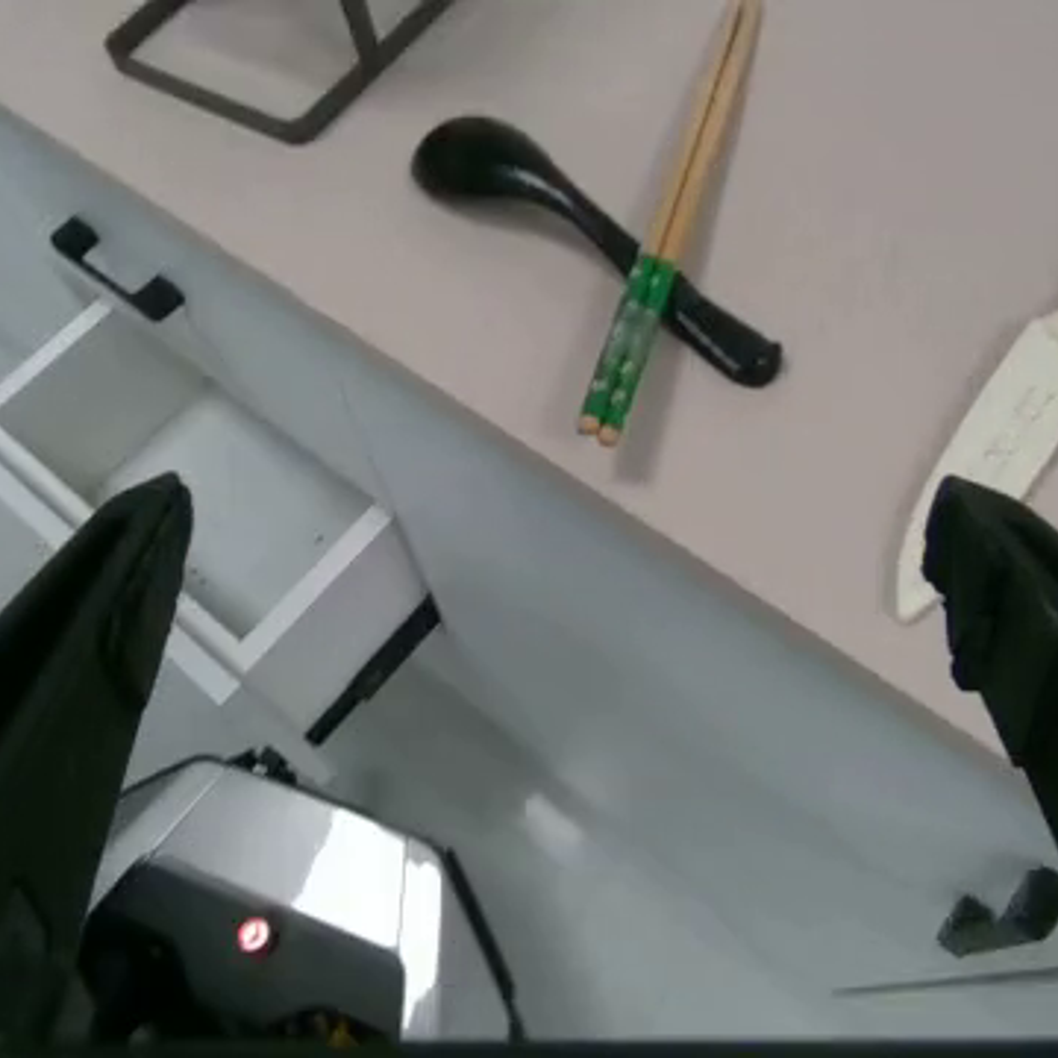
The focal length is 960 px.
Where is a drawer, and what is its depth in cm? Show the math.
Location: (107, 415)
Endpoints: (21, 367), (387, 666)
Apparent span = √((387 − 21)² + (666 − 367)²) = 473 px
Real span ≈ 35.7 cm
Depth = focal length × real span / apparent span = 960 × 35.7 / 473 = 72.5 cm
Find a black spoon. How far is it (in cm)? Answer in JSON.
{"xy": [480, 160], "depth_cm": 34.3}
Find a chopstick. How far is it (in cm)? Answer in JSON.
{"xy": [668, 236], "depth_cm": 32.3}
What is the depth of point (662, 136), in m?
0.371
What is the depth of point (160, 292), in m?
0.532
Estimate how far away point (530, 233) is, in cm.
35.5
